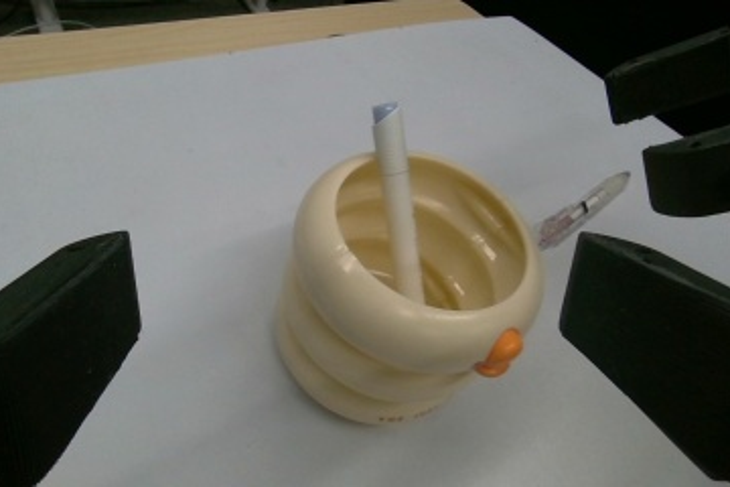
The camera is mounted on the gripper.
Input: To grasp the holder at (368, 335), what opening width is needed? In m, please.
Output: 0.095 m
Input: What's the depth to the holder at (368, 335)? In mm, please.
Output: 153 mm
